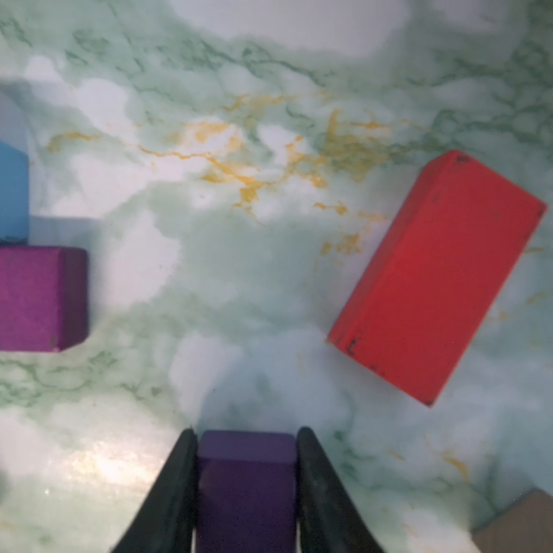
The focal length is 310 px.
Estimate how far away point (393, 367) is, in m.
0.09
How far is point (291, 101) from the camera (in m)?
0.10
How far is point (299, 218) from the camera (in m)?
0.10
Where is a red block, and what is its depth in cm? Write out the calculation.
Pixel: (466, 221)
Edges: (378, 374), (494, 172)
Size in the image = sqrt((494 - 378)^2 + (374 - 172)^2) = 233 px
Actual size: about 6.1 cm
Depth = focal length * actual size / size in the image = 310 * 6.1 / 233 = 8.1 cm
